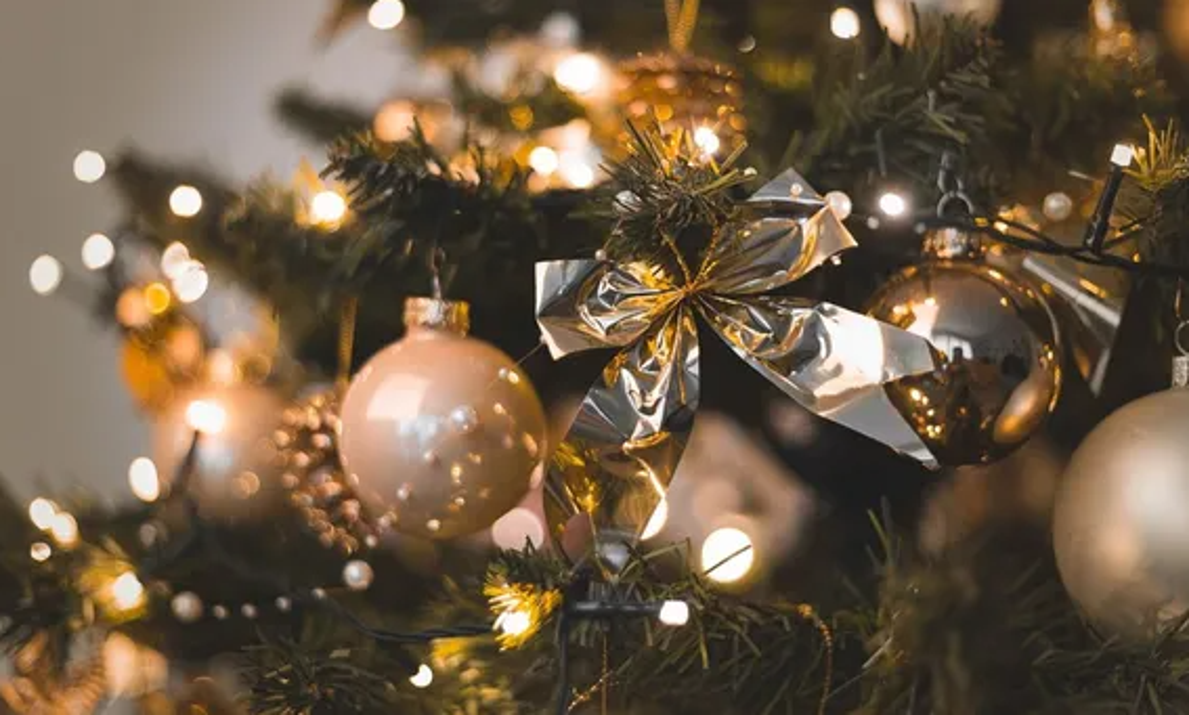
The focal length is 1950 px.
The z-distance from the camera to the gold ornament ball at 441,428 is 56.4 centimetres.
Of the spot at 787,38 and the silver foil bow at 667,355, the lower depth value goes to the silver foil bow at 667,355.
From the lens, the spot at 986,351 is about 54.2 centimetres away.
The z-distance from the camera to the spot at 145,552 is 63.3 centimetres.
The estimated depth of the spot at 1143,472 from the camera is 52.3 centimetres.
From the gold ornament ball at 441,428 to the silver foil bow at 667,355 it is 7.7 centimetres.
